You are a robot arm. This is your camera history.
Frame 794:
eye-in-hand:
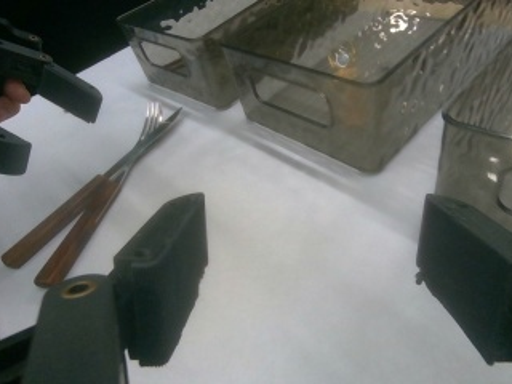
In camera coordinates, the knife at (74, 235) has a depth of 11 inches.
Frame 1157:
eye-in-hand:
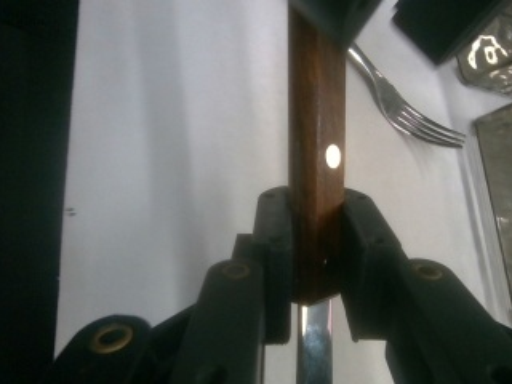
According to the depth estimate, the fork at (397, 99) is 8 inches from the camera.
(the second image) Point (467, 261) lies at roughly 8 inches from the camera.
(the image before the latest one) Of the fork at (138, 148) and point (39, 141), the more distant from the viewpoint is point (39, 141).
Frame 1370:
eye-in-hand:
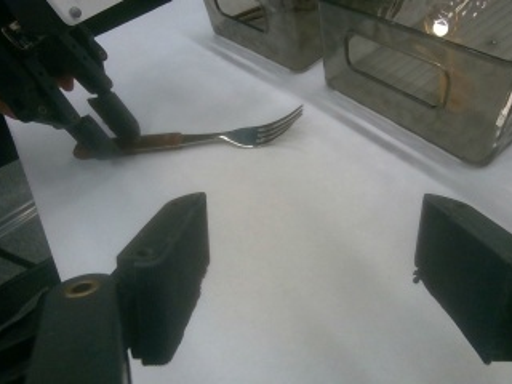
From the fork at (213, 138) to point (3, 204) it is 54 inches.
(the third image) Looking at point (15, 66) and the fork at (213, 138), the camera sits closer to point (15, 66).
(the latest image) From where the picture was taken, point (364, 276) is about 7 inches away.
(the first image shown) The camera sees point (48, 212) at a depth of 13 inches.
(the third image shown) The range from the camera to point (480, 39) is 11 inches.
